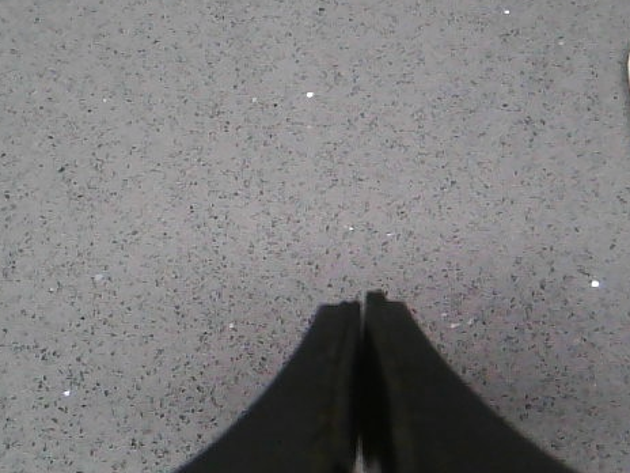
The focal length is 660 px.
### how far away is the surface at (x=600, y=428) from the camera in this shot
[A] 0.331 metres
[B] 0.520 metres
A

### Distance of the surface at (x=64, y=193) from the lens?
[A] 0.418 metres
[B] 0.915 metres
A

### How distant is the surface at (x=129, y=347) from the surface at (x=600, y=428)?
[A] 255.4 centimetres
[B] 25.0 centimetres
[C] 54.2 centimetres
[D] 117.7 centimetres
B

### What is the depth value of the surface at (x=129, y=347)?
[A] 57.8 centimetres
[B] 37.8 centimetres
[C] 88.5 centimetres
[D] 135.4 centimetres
B

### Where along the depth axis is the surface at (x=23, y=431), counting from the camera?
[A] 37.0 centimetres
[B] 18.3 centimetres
A

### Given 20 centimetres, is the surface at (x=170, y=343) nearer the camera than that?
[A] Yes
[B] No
B

